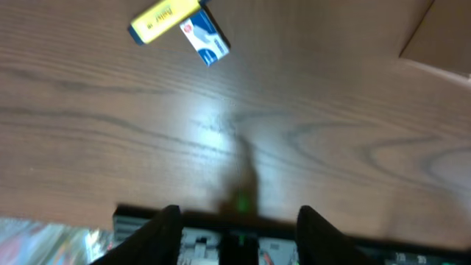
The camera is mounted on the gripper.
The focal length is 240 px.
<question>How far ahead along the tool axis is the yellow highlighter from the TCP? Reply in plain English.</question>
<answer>About 8.4 in.</answer>
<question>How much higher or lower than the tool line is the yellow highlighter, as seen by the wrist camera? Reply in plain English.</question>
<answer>About 2.7 in up.</answer>
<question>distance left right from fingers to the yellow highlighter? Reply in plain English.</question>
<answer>Approximately 3.6 in left.</answer>
